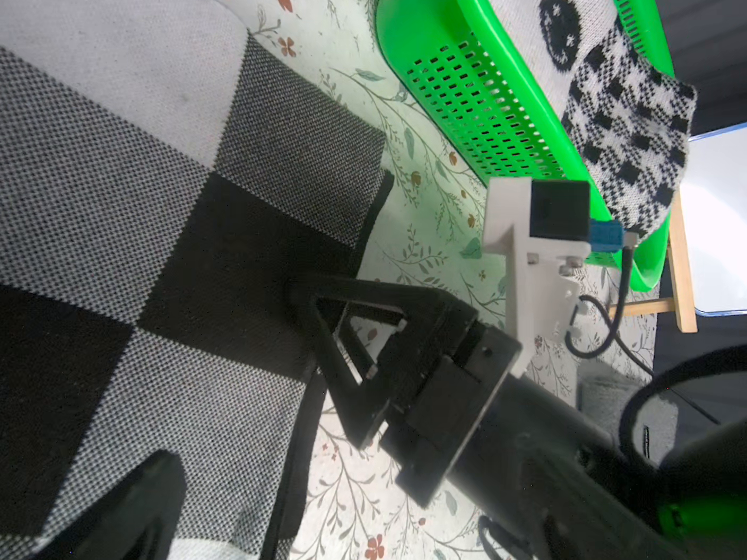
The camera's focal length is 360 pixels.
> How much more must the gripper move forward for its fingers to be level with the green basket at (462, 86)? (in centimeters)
20.2 cm
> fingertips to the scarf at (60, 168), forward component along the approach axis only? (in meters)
0.090 m
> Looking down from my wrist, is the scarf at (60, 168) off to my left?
Yes
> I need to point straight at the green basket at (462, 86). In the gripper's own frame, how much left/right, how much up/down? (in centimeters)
Right: 7.7 cm and up: 7.9 cm
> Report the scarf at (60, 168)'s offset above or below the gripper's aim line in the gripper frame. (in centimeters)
Up: 5.3 cm
